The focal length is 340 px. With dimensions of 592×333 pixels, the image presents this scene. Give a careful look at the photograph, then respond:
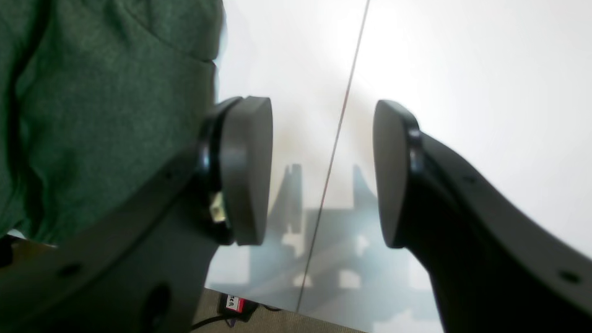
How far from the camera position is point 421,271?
24.2 cm

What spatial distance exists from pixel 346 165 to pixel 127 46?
15.4 cm

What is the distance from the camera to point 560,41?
21.2 centimetres

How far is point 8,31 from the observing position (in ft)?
0.665

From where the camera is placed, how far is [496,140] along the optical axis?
22.5 cm

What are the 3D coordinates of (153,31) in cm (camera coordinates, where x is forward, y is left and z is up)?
(19.9, 8.2, 7.8)

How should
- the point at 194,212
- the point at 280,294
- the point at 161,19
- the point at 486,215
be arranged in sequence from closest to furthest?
the point at 486,215 → the point at 194,212 → the point at 161,19 → the point at 280,294

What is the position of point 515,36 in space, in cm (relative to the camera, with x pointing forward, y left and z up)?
(21.5, -14.8, 8.8)

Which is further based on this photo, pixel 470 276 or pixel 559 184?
pixel 559 184

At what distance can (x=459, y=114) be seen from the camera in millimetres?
226

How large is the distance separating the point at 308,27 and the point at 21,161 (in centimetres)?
20.4

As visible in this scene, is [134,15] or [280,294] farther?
[280,294]

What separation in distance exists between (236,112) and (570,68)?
0.239 meters

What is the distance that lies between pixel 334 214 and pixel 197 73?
132mm

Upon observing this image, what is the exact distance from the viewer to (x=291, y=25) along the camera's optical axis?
234 millimetres

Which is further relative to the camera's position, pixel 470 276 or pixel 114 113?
pixel 114 113

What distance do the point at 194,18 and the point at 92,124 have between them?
0.288 ft

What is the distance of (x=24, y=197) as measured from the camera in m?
0.229

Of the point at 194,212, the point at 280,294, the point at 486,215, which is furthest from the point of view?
the point at 280,294

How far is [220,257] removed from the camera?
0.261 m

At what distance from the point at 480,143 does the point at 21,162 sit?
0.985ft

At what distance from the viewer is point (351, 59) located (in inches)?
9.09

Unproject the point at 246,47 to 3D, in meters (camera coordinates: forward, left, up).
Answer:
(0.239, 0.035, 0.084)
